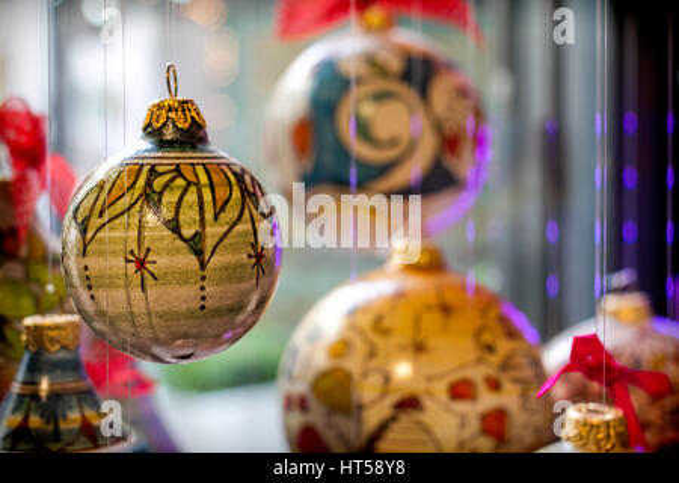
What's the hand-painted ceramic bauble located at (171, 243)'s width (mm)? approximately 80 mm
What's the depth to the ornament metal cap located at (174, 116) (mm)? approximately 584 mm
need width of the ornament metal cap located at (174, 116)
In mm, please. approximately 23 mm
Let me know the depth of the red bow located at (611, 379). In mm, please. approximately 652 mm
